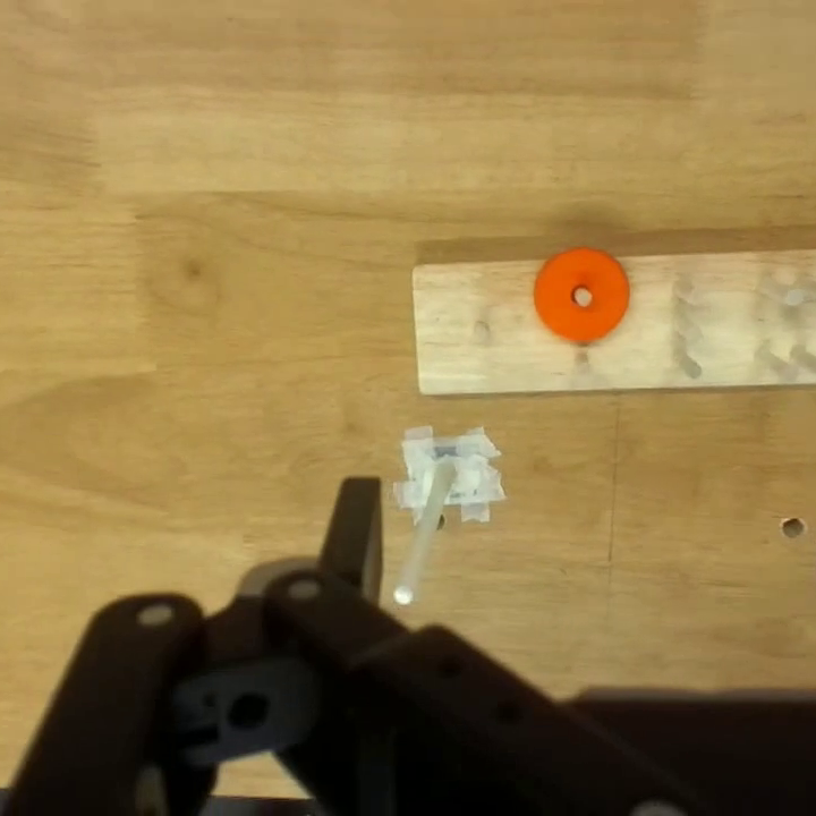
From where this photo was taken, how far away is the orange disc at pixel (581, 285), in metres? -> 0.336 metres
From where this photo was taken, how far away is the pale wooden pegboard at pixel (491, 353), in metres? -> 0.357 metres
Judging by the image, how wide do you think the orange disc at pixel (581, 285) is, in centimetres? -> 3.8 centimetres
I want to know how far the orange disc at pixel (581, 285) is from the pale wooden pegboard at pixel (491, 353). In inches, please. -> 1.9 inches
